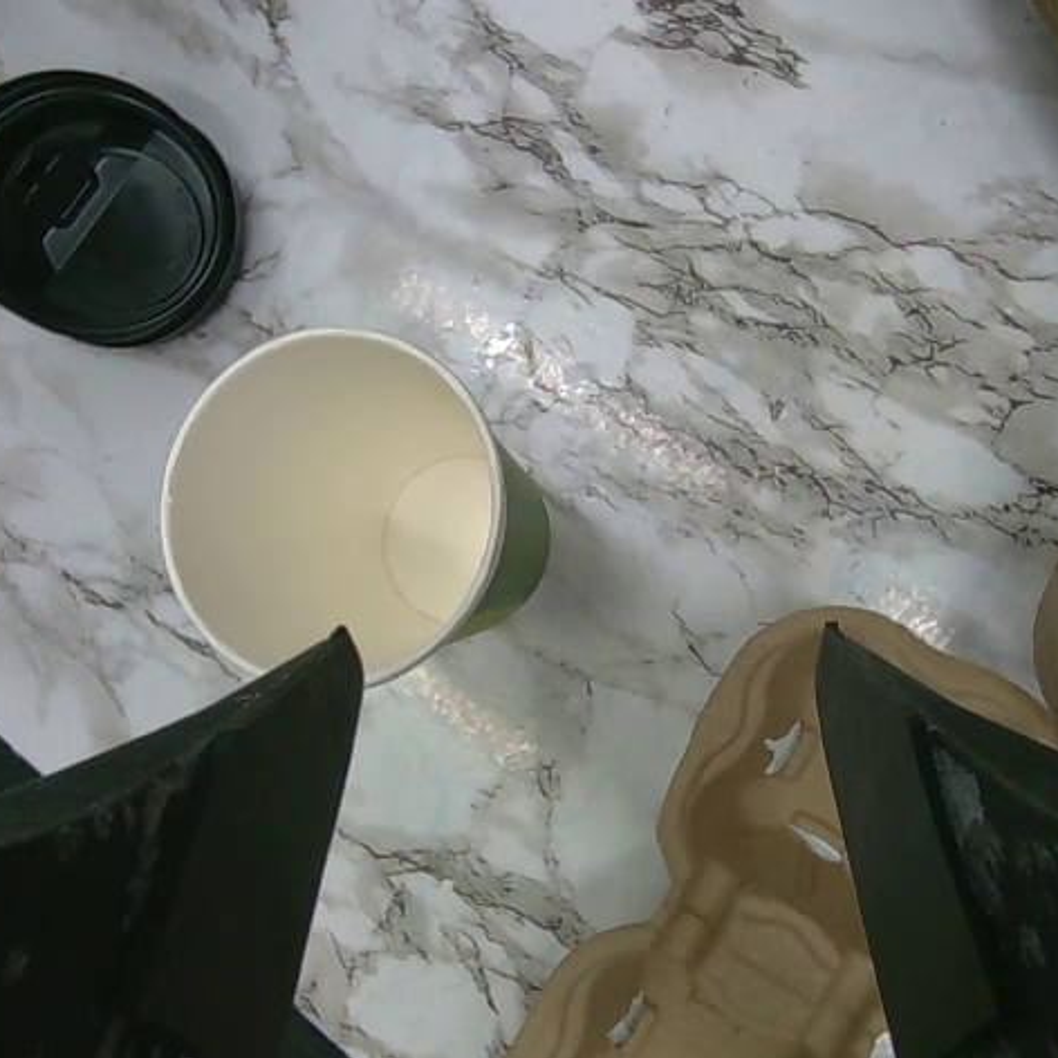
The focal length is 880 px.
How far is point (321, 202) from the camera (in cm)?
33.9
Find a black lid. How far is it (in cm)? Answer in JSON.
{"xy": [93, 211], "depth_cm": 33.1}
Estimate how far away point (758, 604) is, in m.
0.302
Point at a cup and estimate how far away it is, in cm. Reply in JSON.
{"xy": [341, 487], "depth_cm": 28.2}
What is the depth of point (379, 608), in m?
0.297
